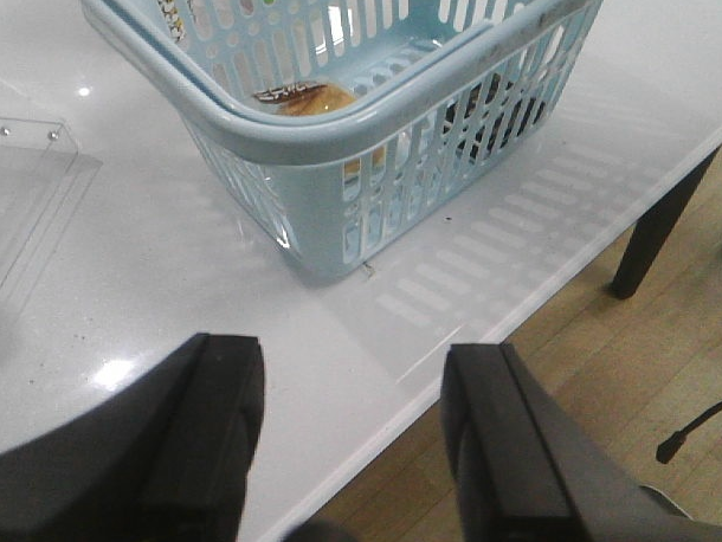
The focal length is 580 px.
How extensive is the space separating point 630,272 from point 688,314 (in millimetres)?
191

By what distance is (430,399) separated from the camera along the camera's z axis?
0.376 metres

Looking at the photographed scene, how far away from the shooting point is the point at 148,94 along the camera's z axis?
1.742ft

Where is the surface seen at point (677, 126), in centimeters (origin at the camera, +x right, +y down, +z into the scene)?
(26.5, -12.2, 48.7)

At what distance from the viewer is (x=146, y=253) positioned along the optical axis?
43.9cm

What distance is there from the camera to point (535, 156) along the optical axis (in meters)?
0.476

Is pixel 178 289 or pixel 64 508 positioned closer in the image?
pixel 64 508

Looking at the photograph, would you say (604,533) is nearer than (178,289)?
Yes

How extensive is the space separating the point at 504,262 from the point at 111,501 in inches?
15.00

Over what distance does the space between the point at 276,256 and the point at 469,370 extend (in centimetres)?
34.2

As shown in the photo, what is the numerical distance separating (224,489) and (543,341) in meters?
1.221

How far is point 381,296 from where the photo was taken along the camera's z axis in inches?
16.31

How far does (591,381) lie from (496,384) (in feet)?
3.889

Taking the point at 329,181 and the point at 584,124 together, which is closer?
the point at 329,181

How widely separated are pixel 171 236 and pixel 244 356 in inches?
14.33

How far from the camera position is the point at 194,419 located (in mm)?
89

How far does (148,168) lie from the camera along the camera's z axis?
483mm

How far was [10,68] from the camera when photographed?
1.839ft

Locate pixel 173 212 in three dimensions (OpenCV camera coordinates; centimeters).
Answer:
(-14.9, -4.6, 45.8)

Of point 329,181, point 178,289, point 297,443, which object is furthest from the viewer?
point 178,289

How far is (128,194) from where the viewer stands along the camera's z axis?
1.543 ft

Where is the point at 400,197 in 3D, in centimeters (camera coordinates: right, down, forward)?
(2.7, -5.1, 39.9)

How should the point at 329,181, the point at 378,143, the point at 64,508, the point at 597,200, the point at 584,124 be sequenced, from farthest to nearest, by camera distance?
the point at 584,124 → the point at 597,200 → the point at 329,181 → the point at 378,143 → the point at 64,508
